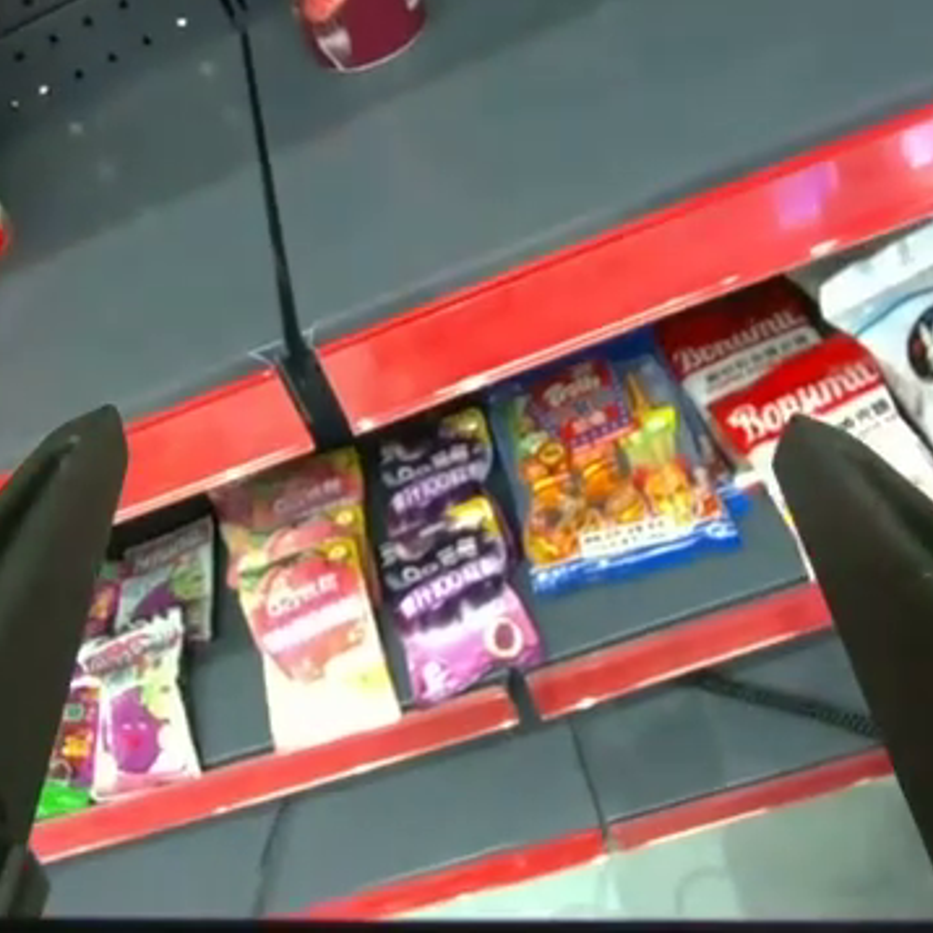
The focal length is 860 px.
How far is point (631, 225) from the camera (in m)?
0.318
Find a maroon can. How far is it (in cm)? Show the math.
Location: (368, 37)
Edges: (306, 32), (418, 32)
Apparent size = 418 - 306 = 112 px
Real size ≈ 5.7 cm
Depth = focal length × real size / apparent size = 860 × 5.7 / 112 = 43.8 cm
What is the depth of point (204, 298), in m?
0.384
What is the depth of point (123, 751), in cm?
73.1
